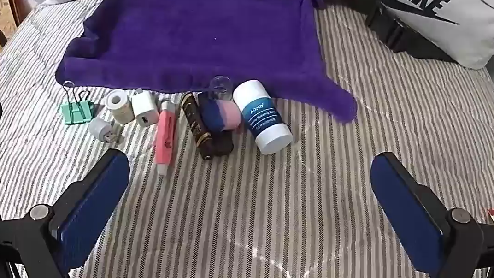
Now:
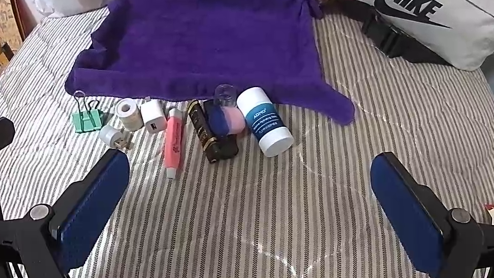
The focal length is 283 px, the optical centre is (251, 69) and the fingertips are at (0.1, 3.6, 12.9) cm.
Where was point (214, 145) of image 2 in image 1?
[208, 141]
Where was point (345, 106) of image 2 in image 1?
[347, 102]
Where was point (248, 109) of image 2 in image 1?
[245, 103]
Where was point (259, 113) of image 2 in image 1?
[256, 108]
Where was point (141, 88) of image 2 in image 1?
[133, 79]
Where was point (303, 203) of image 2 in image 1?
[301, 205]
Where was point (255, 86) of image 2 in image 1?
[252, 79]
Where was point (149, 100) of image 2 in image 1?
[140, 91]
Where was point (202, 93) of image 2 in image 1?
[197, 85]
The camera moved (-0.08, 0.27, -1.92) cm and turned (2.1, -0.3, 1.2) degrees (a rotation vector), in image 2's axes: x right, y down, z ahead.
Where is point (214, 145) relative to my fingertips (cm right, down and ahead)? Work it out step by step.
Same point in image 1: (208, 141)
Lens distortion: small
With the camera's turn undone = (208, 141) rotated by (-2.1, 0.3, -1.2) degrees = (211, 153)
Shift in y = 153 − 145 = 8 px, too small to triangulate
Depth by eye ≈ 28.8 cm
Right of the camera ≈ -3.8 cm
Down from the camera ≈ 8.0 cm
From the fingertips = (right, down, depth) − fingertips = (-3.8, 8.0, 28.8) − (0.1, 3.6, 12.9) = (-3.9, 4.4, 15.9) cm
Between the fingers? no
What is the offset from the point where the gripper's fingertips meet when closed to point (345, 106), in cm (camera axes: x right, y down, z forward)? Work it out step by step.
Same point in image 1: (347, 102)
Lens distortion: small
With the camera's turn undone = (347, 102) rotated by (-2.1, 0.3, -1.2) degrees = (350, 111)
Shift in x = 350 − 345 = 5 px, too small to triangulate
Depth by eye ≈ 31.8 cm
Right of the camera ≈ 11.1 cm
Down from the camera ≈ 4.3 cm
From the fingertips = (right, down, depth) − fingertips = (11.1, 4.3, 31.8) − (0.1, 3.6, 12.9) = (11.0, 0.7, 18.9) cm
Between the fingers? no
